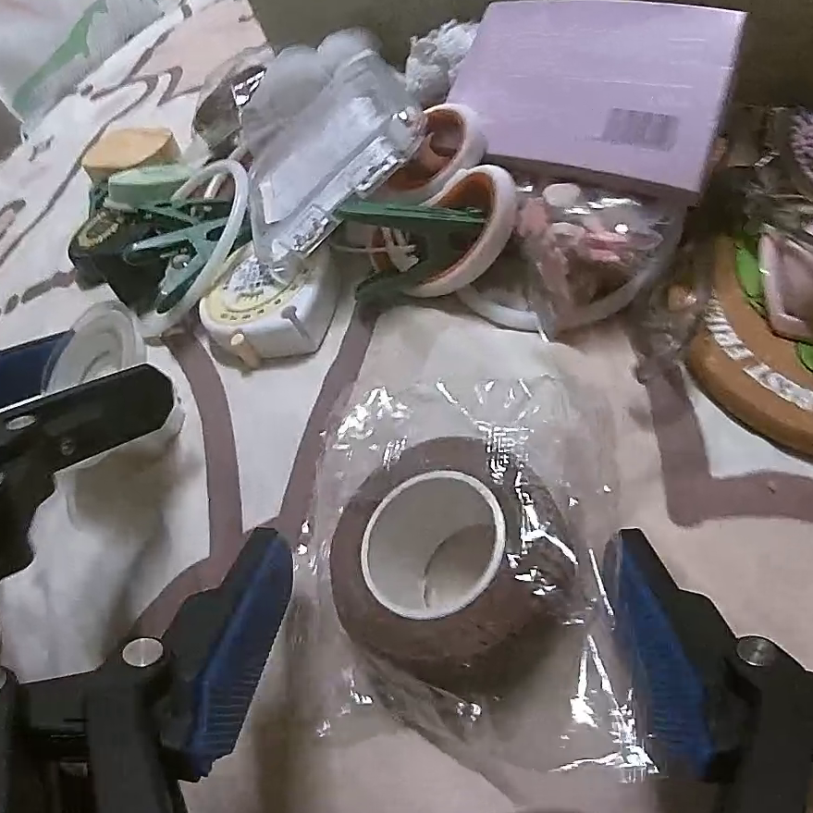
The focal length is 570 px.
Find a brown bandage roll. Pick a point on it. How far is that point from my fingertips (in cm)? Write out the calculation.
Where the fingertips would meet: pixel (455, 548), depth ≈ 12.9 cm
Brown bandage roll: pixel (452, 549), depth ≈ 11.4 cm
Forward = object depth - fingertip depth = 11.4 - 12.9 = -1.5 cm
Right of the fingertips ≈ -0.1 cm
Down from the fingertips ≈ -0.4 cm
Total distance = √(forward² + right² + down²) = √((-1.5)² + (-0.1)² + (-0.4)²) = 1.6 cm
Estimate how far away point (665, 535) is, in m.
0.117
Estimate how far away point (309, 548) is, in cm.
13.7
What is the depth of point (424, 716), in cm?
10.6
